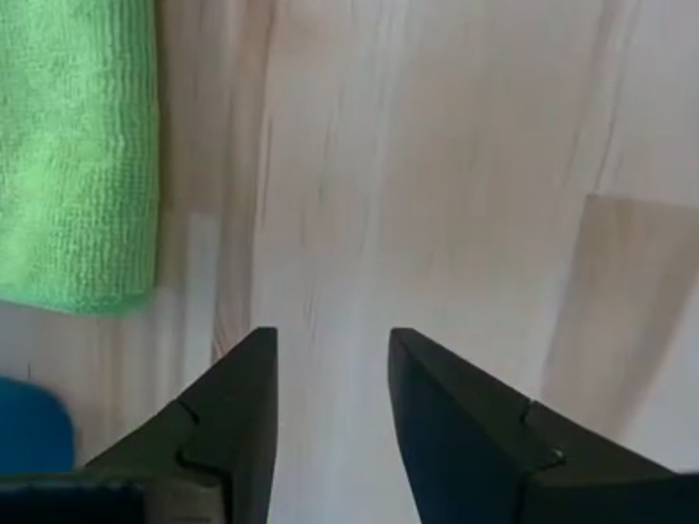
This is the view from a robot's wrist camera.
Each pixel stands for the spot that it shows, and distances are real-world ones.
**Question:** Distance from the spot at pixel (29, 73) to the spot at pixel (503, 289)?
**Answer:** 14.7cm

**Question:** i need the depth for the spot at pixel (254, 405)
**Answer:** 7.2cm

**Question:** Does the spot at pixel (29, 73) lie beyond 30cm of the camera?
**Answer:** nope

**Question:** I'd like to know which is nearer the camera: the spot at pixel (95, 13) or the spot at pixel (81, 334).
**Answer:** the spot at pixel (95, 13)

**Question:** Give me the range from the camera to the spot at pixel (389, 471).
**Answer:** 17.9cm

